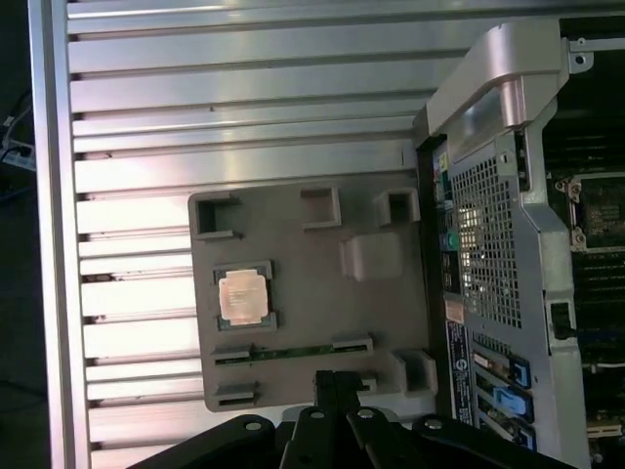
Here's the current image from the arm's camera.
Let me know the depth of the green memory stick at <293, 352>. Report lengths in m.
0.359 m.

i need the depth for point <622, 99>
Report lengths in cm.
32.5 cm.

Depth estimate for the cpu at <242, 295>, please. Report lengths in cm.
35.0 cm.

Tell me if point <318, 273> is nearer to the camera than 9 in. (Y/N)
N.

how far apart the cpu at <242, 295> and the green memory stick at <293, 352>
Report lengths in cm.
7.1 cm.

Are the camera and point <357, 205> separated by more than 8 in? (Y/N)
Y.

